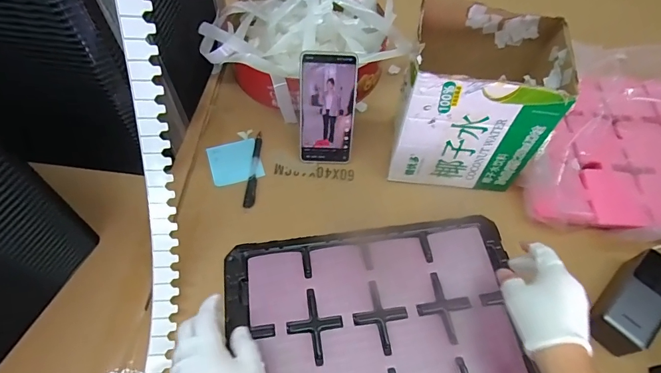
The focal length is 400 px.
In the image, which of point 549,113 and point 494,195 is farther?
point 494,195

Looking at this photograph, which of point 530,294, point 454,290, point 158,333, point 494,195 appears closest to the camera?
point 530,294

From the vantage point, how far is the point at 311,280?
512 millimetres

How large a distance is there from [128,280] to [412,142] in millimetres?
405

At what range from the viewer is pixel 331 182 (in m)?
0.602

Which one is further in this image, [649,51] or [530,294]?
[649,51]

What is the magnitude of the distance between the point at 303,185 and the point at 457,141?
0.228 metres

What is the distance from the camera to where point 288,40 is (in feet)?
2.293

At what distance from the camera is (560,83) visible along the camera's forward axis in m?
0.476

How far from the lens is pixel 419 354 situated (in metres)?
0.470

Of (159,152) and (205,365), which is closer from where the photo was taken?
(205,365)

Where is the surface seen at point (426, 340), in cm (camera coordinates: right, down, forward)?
(11.6, 18.5, 47.9)

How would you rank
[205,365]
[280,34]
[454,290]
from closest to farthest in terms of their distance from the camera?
[205,365]
[454,290]
[280,34]

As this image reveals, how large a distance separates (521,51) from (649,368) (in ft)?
1.379

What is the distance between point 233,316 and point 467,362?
0.284m

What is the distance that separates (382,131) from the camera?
66.7cm

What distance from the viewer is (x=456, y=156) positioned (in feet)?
1.767

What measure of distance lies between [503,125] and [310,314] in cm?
32.8

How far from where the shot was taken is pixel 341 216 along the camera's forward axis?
596 millimetres

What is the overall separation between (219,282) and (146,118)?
219 mm

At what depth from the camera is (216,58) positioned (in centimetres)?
63.7

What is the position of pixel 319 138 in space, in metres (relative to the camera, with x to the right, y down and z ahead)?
(-0.016, -0.071, 0.592)

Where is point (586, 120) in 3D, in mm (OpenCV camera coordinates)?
(407, -105, 633)
